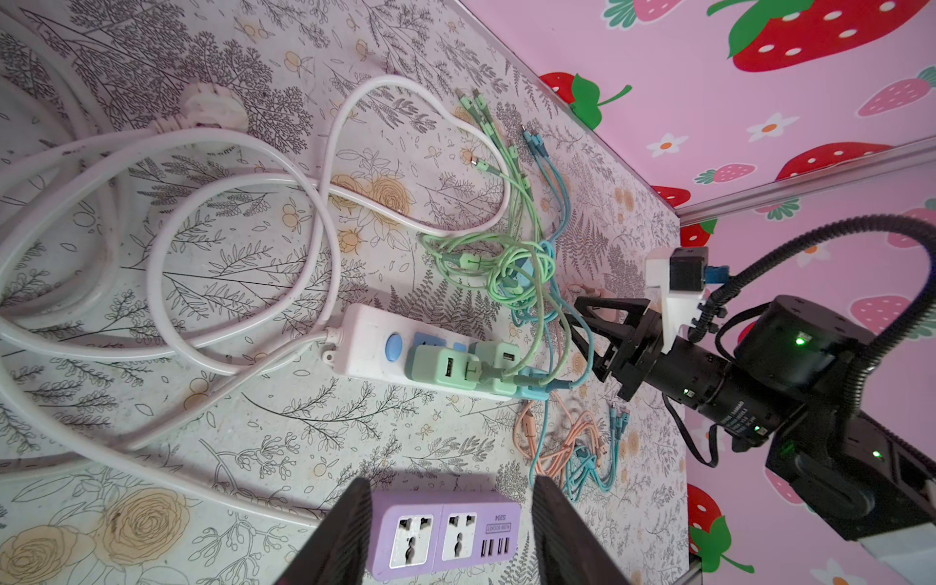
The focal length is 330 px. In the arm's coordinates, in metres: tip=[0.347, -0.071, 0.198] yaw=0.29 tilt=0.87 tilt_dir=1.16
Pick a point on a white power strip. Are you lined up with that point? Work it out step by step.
White power strip: pixel (381, 338)
Where the gripper would land if lowered straight down: (303, 411)
Gap right in the picture ≈ 0.046 m
Gap up in the picture ≈ 0.050 m
Picture right, in the arm's axes = (cos(yaw), sin(yaw)) = (cos(0.29), sin(0.29)) = (0.958, 0.286)
Picture up, in the arm's axes = (-sin(yaw), cos(yaw)) = (-0.286, 0.958)
Move = gap right × picture right + gap up × picture up = 0.046 × (0.958, 0.286) + 0.050 × (-0.286, 0.958) = (0.030, 0.061) m
New position = tip + move = (0.347, -0.071) + (0.030, 0.061) = (0.377, -0.010) m
Length of the move = √(0.030² + 0.061²) = 0.068 m
Lined up (within 0.02 m)? 0.068 ≥ 0.02, so no
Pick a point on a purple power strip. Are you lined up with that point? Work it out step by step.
Purple power strip: pixel (434, 531)
Where the gripper would land if lowered straight down: (303, 411)
Gap right in the picture ≈ 0.098 m
Gap up in the picture ≈ -0.094 m
Picture right, in the arm's axes = (cos(yaw), sin(yaw)) = (cos(0.29), sin(0.29)) = (0.958, 0.286)
Picture up, in the arm's axes = (-sin(yaw), cos(yaw)) = (-0.286, 0.958)
Move = gap right × picture right + gap up × picture up = 0.098 × (0.958, 0.286) + (-0.094) × (-0.286, 0.958) = (0.121, -0.062) m
New position = tip + move = (0.347, -0.071) + (0.121, -0.062) = (0.468, -0.133) m
Length of the move = √(0.121² + (-0.062)²) = 0.136 m
Lined up (within 0.02 m)? 0.136 ≥ 0.02, so no
